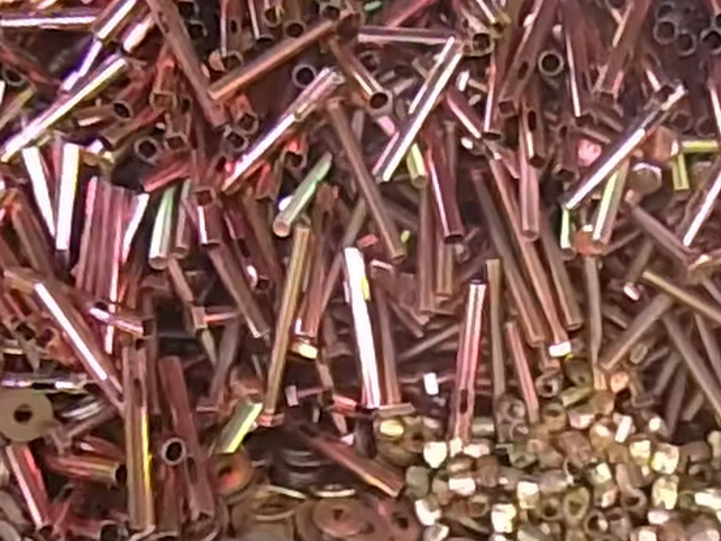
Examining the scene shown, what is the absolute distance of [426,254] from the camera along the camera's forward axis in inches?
17.62

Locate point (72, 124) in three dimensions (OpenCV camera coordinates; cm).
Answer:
(-15.0, -7.6, 47.4)

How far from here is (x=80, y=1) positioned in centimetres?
49.4

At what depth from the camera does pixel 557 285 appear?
1.452 ft

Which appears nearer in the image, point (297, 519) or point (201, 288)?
point (297, 519)

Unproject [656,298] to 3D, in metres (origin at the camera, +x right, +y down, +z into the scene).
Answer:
(0.155, 0.015, 0.459)

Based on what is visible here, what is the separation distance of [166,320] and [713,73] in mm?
312

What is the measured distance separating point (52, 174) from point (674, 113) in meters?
0.32

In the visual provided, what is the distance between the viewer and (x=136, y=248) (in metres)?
0.47

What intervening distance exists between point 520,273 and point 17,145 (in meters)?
0.27

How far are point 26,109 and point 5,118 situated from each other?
0.01 metres

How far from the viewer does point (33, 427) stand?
0.44 m

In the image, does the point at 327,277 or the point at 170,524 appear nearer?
the point at 170,524

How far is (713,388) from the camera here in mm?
460

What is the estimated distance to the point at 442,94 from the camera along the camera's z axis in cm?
46.8

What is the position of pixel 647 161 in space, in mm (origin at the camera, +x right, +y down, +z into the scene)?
(149, -57, 456)

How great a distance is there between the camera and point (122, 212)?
46.0cm

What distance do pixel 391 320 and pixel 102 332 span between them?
0.15 metres

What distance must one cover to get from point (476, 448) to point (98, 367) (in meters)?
0.19

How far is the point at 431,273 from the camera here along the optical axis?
0.44 m
